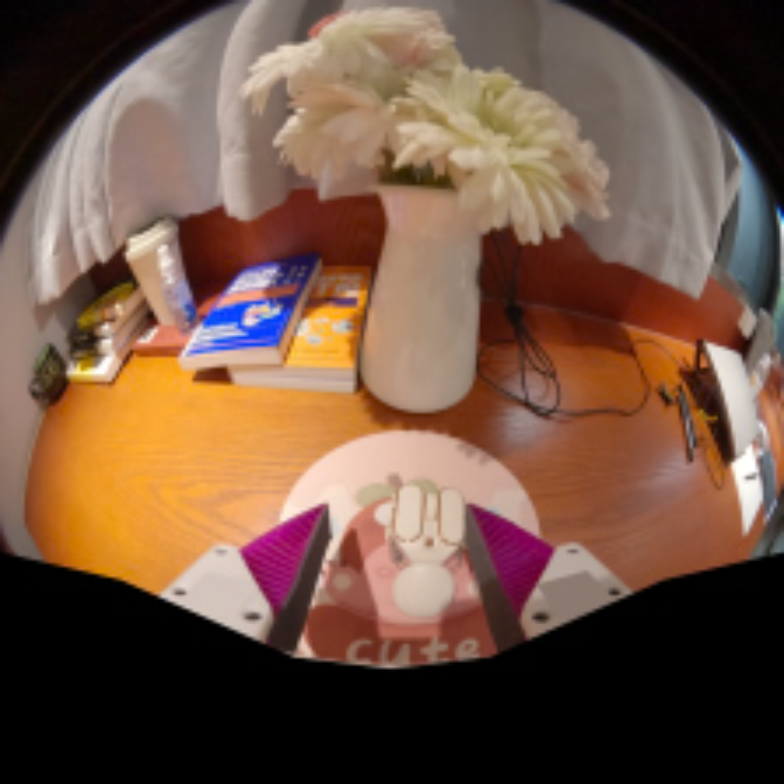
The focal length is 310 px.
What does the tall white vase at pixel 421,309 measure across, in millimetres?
A grasp on the tall white vase at pixel 421,309 requires a jaw opening of about 96 millimetres.
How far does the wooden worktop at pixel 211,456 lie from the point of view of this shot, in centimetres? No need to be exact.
The depth of the wooden worktop at pixel 211,456 is 27 centimetres.
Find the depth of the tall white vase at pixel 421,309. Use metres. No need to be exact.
The camera sees the tall white vase at pixel 421,309 at a depth of 0.24 metres.
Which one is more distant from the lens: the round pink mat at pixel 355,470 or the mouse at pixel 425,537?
Given the round pink mat at pixel 355,470 and the mouse at pixel 425,537, the farther one from the lens is the round pink mat.
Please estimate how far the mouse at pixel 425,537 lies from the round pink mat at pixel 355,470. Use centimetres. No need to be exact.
Taking depth into account, the mouse at pixel 425,537 and the round pink mat at pixel 355,470 are 9 centimetres apart.
